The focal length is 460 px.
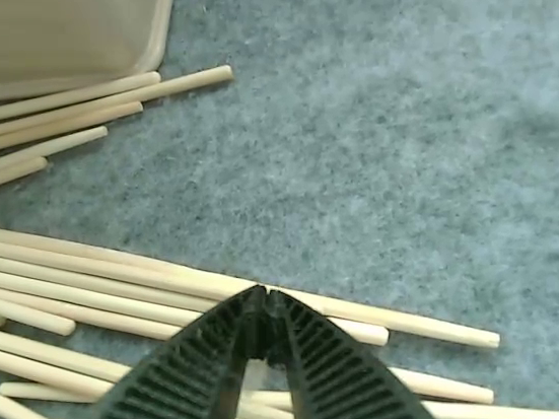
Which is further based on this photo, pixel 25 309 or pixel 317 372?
pixel 25 309

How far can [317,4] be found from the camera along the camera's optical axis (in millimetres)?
198

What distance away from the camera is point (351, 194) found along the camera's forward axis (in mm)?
162

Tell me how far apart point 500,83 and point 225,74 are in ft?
0.349

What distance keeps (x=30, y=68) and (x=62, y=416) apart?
5.59 inches

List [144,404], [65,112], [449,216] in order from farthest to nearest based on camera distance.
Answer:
1. [65,112]
2. [449,216]
3. [144,404]

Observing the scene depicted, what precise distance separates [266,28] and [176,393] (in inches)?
6.29

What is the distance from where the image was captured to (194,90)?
195mm

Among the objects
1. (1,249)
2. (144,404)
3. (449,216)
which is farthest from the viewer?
(1,249)

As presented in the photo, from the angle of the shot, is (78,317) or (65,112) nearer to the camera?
(78,317)

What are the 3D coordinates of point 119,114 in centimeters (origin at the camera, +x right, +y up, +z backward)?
(-6.7, 4.0, -19.6)

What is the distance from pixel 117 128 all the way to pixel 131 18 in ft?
0.147

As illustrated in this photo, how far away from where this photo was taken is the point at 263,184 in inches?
6.72

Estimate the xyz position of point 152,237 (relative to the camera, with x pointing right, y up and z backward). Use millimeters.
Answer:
(-47, -11, -173)

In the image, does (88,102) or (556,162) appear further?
(88,102)

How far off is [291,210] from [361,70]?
64mm

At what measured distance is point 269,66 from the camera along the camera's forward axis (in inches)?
7.52

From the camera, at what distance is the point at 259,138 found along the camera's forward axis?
17.9 cm

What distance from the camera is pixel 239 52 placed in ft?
0.649

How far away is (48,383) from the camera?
6.13 inches

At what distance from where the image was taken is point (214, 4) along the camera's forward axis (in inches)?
8.37

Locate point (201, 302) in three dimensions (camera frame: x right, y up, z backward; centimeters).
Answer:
(-2.6, -3.1, -15.4)

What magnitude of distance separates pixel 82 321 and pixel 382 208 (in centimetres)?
11.2
